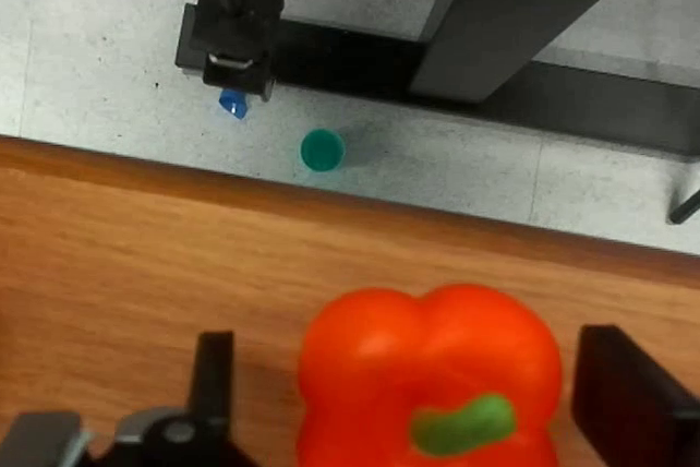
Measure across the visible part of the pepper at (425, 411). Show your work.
True size: about 4.8 cm
Edge pixels: (304, 409), (553, 415)
Size in the image = sqrt((553 - 304)^2 + (415 - 409)^2) = 249 px
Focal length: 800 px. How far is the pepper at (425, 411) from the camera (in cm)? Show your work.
Depth = focal length * true size / size in the image = 800 * 4.8 / 249 = 15.4 cm
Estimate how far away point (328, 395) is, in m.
0.157
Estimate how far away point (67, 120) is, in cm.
94.8
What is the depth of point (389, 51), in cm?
87.3
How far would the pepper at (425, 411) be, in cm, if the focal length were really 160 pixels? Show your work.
Depth = focal length * true size / size in the image = 160 * 4.8 / 249 = 3.1 cm
